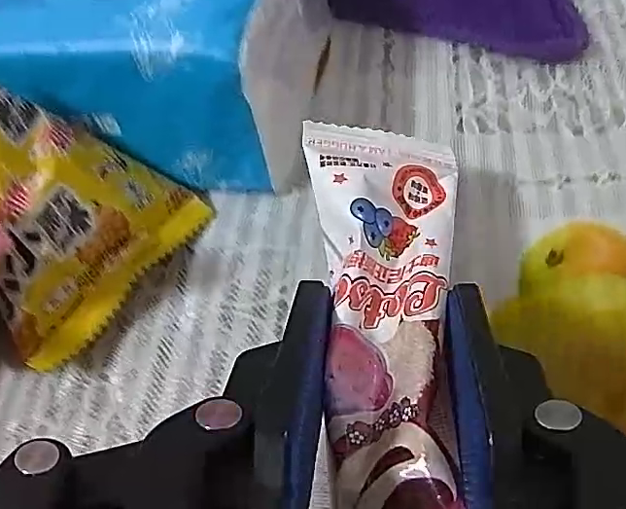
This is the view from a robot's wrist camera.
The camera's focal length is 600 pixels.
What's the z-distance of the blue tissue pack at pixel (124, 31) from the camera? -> approximately 15 cm
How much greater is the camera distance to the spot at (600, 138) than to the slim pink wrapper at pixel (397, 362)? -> approximately 6 cm
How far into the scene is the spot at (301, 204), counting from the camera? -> approximately 18 cm
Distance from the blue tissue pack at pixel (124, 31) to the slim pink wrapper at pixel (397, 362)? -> approximately 11 cm
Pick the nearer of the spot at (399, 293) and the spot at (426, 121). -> the spot at (399, 293)
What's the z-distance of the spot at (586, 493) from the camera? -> approximately 6 cm
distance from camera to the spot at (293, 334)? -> approximately 10 cm
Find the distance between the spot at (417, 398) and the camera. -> approximately 11 cm
